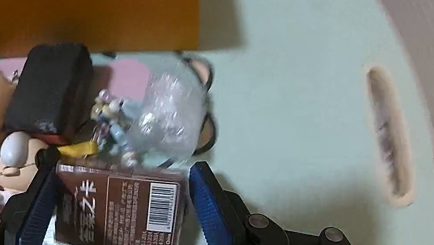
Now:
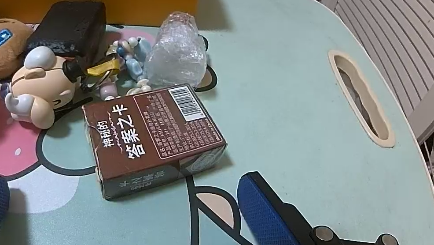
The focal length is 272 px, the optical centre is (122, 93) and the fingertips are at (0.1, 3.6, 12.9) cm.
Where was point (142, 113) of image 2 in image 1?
[108, 202]
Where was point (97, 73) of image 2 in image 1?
[75, 152]
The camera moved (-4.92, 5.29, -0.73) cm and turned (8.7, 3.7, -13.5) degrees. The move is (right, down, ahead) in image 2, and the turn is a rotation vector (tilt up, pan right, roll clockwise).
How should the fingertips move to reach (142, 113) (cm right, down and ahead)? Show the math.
Match in image 1: (108, 202)
Lens distortion: small
Corrected for the turn = (108, 202) rotated by (-8.7, -3.7, 13.5) degrees = (56, 245)
Disparity in y = 245 - 113 = 132 px
Pixels from centre = 245 - 93 = 152 px
Depth = (focal length × move down - pixels from centre × move ahead) / disparity = (272 × 5.29 - 152 × (-0.73)) / 132 = (1438.88 - (-110.96)) / 132 = 1549.84 / 132 = 11.7 cm
Right of the camera = (x - centre x) × depth / focal length = (142 - 122) × 11.7 / 272 = 0.9 cm
Down from the camera = (y - centre y) × depth / focal length = (113 - 93) × 11.7 / 272 = 0.9 cm
From the fingertips = (right, down, depth) - fingertips = (0.9, 0.9, 11.7) - (0.1, 3.6, 12.9) = (0.8, -2.7, -1.2) cm
Would the fingertips close on that exact spot? no
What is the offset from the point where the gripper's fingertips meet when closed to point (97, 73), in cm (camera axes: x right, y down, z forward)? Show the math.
Match in image 1: (75, 152)
Lens distortion: small
Corrected for the turn = (75, 152) rotated by (-8.7, -3.7, 13.5) degrees = (36, 182)
Disparity in y = 182 - 73 = 109 px
Pixels from centre = 182 - 93 = 89 px
Depth = (focal length × move down - pixels from centre × move ahead) / disparity = (272 × 5.29 - 89 × (-0.73)) / 109 = (1438.88 - (-64.97)) / 109 = 1503.85 / 109 = 13.8 cm
Right of the camera = (x - centre x) × depth / focal length = (97 - 122) × 13.8 / 272 = -1.3 cm
Down from the camera = (y - centre y) × depth / focal length = (73 - 93) × 13.8 / 272 = -1.0 cm
From the fingertips = (right, down, depth) - fingertips = (-1.3, -1.0, 13.8) - (0.1, 3.6, 12.9) = (-1.4, -4.6, 0.9) cm
Would the fingertips close on that exact spot? no
